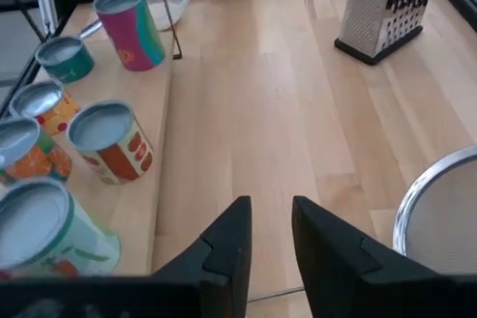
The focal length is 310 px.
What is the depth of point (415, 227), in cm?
27.2
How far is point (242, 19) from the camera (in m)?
0.56
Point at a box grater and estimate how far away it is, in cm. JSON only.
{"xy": [385, 9], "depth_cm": 39.4}
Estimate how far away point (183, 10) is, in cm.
55.7
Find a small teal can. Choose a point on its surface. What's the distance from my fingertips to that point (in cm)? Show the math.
Where the fingertips would meet: pixel (275, 213), depth ≈ 10.9 cm
Small teal can: pixel (65, 59), depth ≈ 41.2 cm
Forward = object depth − fingertip depth = 41.2 − 10.9 = 30.3 cm
Right of the fingertips ≈ -25.0 cm
Down from the fingertips ≈ -15.3 cm
Total distance = √(forward² + right² + down²) = √(30.3² + (-25.0)² + (-15.3)²) = 42.2 cm
